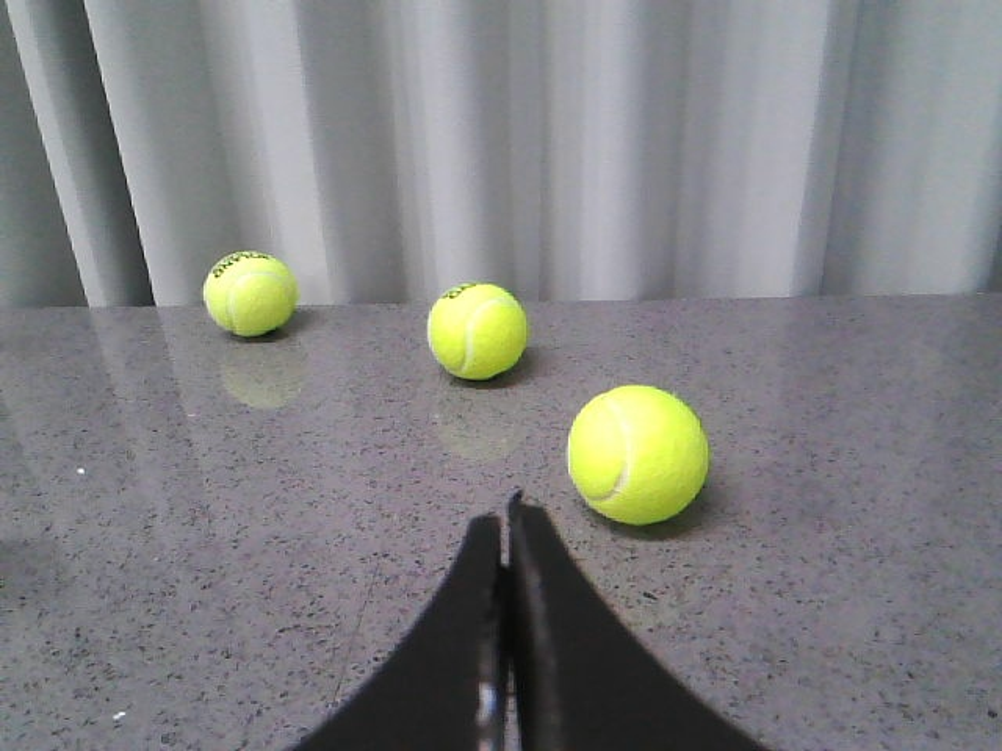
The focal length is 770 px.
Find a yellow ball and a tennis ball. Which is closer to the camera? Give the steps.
Yellow ball: pixel (478, 324), depth: about 50.2 cm
Tennis ball: pixel (637, 446), depth: about 35.1 cm
Depths: 35.1 < 50.2
Closer: tennis ball
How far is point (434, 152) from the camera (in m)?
0.643
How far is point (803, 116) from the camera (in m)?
0.606
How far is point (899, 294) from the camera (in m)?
0.673
